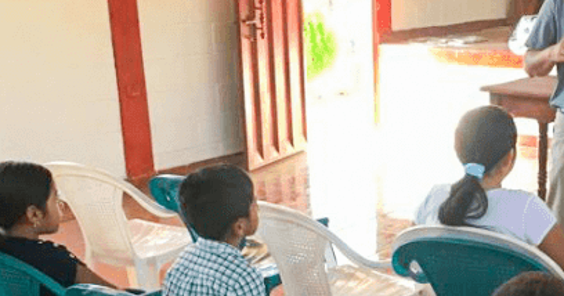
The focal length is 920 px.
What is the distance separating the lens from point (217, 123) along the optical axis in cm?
632

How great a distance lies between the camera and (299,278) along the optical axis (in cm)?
259

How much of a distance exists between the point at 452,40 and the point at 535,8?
1.67m

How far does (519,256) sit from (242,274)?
2.02 ft

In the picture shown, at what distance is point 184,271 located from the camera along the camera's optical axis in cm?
207

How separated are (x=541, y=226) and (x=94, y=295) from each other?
1071 mm

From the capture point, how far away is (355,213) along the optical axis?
16.4 ft

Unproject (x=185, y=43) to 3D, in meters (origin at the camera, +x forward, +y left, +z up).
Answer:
(6.02, 0.61, 0.67)

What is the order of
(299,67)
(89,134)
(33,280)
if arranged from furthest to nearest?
(299,67) > (89,134) > (33,280)

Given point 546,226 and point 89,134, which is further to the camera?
point 89,134

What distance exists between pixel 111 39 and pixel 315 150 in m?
1.80

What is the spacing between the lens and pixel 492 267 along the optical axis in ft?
6.75

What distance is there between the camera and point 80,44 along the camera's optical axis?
5.42 meters

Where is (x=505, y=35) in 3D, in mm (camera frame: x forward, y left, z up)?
(7835, -1928, 978)

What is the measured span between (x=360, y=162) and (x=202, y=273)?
4.23 metres

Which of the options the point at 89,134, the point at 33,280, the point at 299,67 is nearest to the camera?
the point at 33,280

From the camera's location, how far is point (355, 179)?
5.77 m

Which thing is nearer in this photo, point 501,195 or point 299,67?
point 501,195

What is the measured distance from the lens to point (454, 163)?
608cm

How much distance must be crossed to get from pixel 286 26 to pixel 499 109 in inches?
159

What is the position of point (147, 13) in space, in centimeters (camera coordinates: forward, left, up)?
(575, 81, 82)

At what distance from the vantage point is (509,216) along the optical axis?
2238 millimetres
